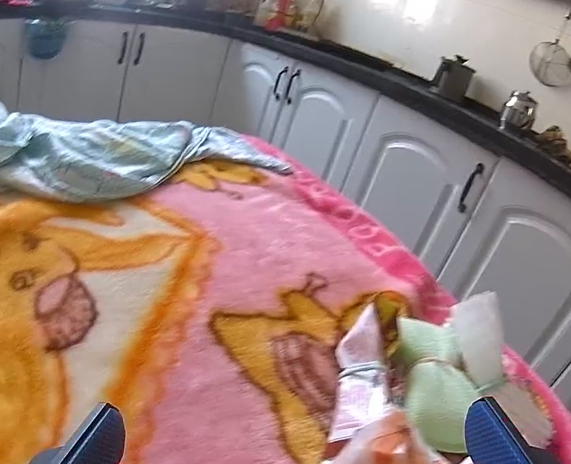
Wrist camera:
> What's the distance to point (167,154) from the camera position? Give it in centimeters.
Depth: 53 centimeters.
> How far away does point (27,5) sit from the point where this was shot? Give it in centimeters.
Point (27,5) sits about 109 centimeters away.
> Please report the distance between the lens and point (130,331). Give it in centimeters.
Its depth is about 27 centimeters.
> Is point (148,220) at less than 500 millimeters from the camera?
yes
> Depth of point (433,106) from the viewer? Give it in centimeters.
Around 97 centimeters.
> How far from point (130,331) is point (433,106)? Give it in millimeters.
About 926 millimeters.
